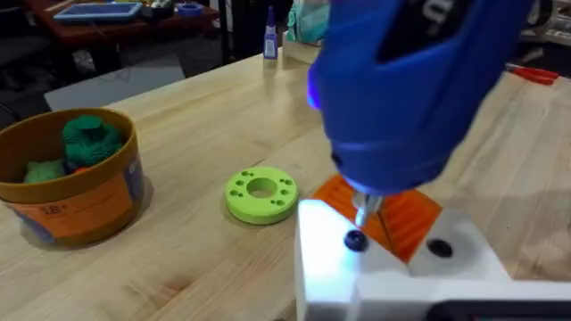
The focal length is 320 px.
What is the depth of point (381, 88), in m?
0.096
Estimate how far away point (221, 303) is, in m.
0.302
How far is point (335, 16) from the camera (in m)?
0.100
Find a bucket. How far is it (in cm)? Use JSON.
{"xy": [74, 208], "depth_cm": 30.5}
